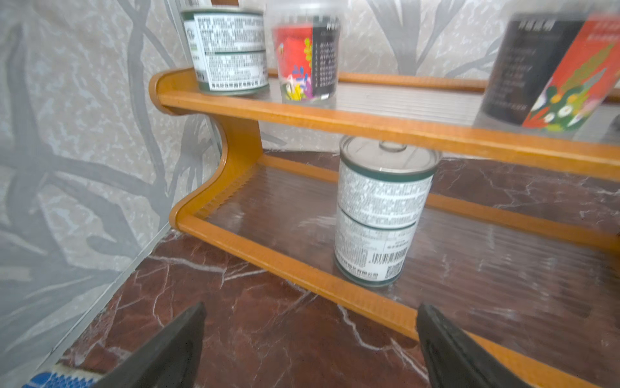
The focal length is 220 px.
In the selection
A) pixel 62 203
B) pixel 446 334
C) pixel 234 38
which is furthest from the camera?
pixel 62 203

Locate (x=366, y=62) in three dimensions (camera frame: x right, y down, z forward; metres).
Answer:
(0.103, -0.220, 0.390)

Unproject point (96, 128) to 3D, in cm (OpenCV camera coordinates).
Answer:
(-26.3, -7.5, 26.9)

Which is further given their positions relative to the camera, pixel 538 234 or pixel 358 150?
pixel 538 234

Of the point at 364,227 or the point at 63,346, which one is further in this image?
the point at 63,346

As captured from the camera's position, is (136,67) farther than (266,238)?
Yes

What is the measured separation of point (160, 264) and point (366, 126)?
0.273 meters

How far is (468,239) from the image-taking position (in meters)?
0.268

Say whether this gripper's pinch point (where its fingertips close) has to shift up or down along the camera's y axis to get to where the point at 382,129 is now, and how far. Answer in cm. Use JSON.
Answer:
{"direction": "up", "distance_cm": 8.9}

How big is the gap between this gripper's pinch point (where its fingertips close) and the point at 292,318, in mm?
128

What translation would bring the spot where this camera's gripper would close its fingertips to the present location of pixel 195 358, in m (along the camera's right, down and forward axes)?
(-0.047, 0.015, -0.004)

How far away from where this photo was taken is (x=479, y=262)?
0.243 meters

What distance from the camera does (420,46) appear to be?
36.6cm

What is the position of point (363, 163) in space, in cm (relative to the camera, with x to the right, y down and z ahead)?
(3.7, -1.9, 14.9)

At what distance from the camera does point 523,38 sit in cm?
11.8

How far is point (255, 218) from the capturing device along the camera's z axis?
0.309 meters

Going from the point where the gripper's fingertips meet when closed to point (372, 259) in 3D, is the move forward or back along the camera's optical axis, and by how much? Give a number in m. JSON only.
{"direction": "forward", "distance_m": 0.093}

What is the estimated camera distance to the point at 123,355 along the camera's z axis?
7.46 inches

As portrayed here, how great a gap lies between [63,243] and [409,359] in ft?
1.222

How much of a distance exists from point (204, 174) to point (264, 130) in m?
0.162

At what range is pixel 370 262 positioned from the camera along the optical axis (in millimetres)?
191

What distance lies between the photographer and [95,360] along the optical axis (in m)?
0.188

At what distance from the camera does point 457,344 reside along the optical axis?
0.227 feet

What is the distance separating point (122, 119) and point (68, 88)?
0.199 ft

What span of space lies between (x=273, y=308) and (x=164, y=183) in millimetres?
292

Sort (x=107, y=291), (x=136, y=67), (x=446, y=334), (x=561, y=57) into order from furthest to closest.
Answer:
(x=136, y=67), (x=107, y=291), (x=561, y=57), (x=446, y=334)

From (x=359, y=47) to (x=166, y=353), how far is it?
0.443 meters
